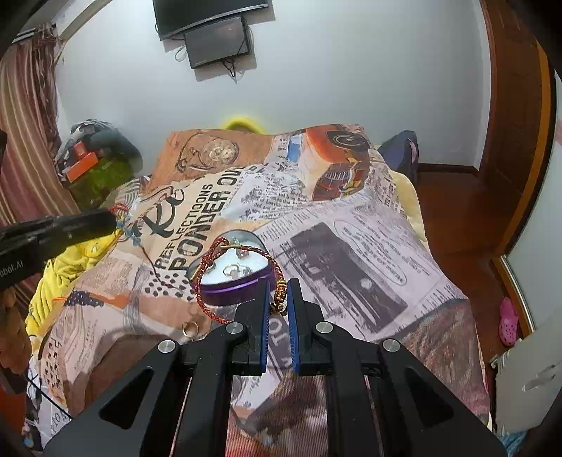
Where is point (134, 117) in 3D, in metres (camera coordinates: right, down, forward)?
(-1.112, -0.913, 1.286)

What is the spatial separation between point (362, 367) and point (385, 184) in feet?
1.516

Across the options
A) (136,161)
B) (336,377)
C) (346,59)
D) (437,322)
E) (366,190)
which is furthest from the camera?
(136,161)

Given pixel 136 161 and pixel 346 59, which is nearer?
pixel 346 59

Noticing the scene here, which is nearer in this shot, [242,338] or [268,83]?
[242,338]

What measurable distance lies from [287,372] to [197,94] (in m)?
1.596

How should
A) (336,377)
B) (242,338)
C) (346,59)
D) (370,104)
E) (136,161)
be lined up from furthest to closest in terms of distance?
1. (136,161)
2. (370,104)
3. (346,59)
4. (242,338)
5. (336,377)

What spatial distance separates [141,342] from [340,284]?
23.2cm

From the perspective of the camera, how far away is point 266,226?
330mm

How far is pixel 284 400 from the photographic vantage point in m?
0.135

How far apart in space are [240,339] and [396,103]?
166.9cm

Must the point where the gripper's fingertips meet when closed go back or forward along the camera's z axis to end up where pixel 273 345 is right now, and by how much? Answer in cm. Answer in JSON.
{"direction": "forward", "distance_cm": 5.1}

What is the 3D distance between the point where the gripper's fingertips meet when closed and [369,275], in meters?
0.137

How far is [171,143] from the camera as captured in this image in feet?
2.275

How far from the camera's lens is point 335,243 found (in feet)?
0.885

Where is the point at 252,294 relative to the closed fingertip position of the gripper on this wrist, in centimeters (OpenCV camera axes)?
(-2.3, 3.0, 9.6)

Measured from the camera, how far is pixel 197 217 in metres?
0.375

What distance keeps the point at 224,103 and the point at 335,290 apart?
1.464 m

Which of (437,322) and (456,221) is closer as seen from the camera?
(437,322)

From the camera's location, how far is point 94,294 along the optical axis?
0.220 meters

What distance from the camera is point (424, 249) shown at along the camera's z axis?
0.792 feet

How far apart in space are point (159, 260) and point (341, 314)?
0.895 ft

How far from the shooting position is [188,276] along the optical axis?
27.5 cm

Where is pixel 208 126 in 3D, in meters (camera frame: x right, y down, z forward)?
(-0.471, -0.759, 1.382)

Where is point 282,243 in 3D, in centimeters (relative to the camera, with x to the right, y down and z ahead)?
(1.2, 1.5, 29.4)

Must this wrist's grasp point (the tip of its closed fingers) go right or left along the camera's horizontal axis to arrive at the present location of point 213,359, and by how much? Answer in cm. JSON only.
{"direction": "left", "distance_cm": 2.1}

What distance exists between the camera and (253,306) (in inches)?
3.73
